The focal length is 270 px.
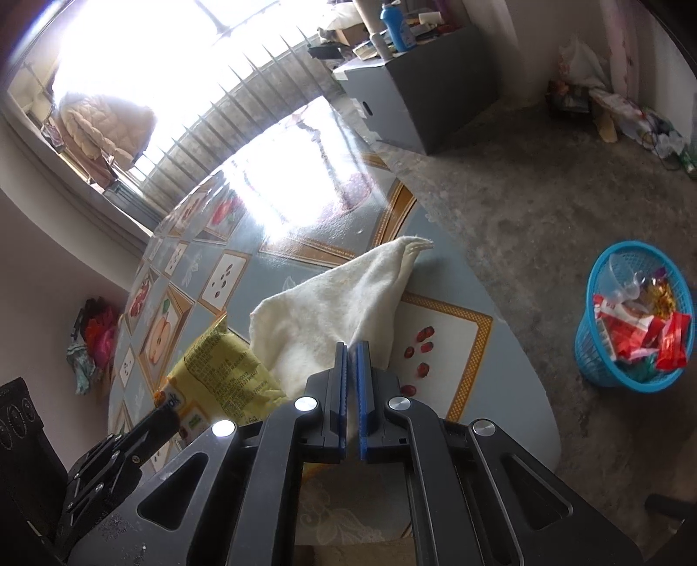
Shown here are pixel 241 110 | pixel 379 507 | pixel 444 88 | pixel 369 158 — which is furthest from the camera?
pixel 241 110

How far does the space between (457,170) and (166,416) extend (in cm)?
94.9

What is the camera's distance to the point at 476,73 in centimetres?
74.8

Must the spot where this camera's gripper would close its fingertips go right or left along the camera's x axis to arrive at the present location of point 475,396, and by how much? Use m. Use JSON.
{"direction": "right", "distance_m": 0.052}

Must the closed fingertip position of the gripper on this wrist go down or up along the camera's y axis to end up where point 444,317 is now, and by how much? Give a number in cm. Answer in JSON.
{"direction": "up", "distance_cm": 2.1}

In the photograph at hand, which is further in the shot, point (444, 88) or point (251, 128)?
point (251, 128)

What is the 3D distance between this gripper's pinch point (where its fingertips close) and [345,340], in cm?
1.4

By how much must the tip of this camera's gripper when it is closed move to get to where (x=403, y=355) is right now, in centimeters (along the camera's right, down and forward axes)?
(2.3, -0.2, 0.0)

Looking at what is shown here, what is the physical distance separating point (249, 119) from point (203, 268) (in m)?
2.087

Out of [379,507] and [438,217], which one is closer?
[379,507]

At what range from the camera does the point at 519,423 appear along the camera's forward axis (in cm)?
9.0

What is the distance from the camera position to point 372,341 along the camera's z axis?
0.120m

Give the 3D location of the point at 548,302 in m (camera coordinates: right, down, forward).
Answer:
(0.437, 0.035, 0.495)

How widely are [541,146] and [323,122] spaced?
2.698 feet

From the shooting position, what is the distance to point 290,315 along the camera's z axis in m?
0.143

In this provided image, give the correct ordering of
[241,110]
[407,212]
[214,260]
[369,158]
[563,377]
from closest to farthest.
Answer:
[407,212]
[369,158]
[214,260]
[563,377]
[241,110]

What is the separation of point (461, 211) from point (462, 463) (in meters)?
0.767

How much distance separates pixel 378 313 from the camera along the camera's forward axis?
12.3 cm

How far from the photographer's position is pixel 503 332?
0.113 meters

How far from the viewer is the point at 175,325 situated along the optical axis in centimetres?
26.7

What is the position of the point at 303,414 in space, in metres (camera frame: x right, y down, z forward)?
(-0.015, 0.036, 0.069)

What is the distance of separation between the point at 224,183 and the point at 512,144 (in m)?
0.919

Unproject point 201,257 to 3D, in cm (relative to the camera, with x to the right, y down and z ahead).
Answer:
(-20.4, -3.9, 30.7)

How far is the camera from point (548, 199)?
1.944ft

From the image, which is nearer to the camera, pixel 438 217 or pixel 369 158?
pixel 369 158

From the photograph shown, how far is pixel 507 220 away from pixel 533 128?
51.5cm

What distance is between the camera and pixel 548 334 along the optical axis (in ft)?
1.532
